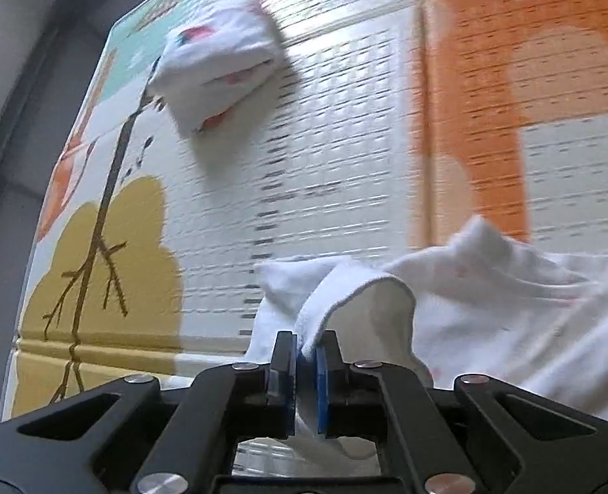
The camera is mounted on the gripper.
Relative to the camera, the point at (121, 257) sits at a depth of 17.9 inches.
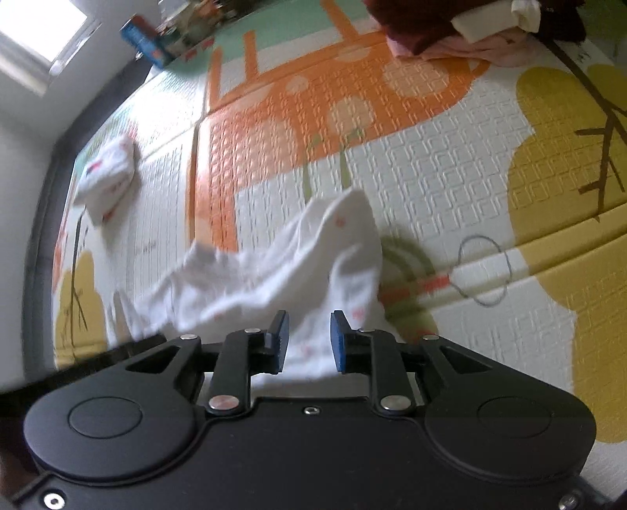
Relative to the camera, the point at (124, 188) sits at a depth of 15.0 inches.
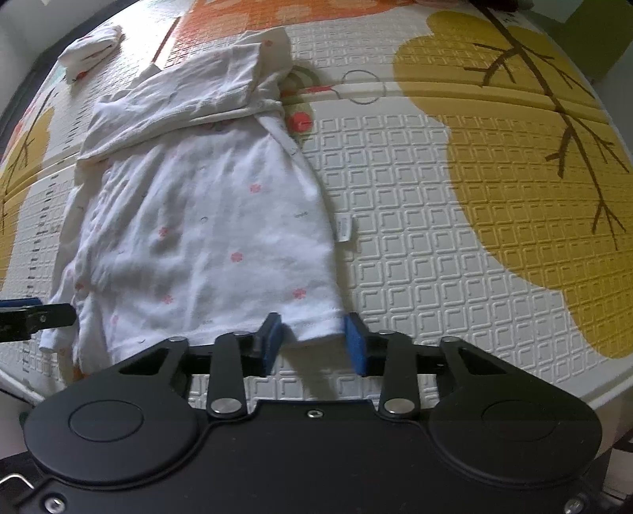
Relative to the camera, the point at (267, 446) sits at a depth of 1.7 inches.
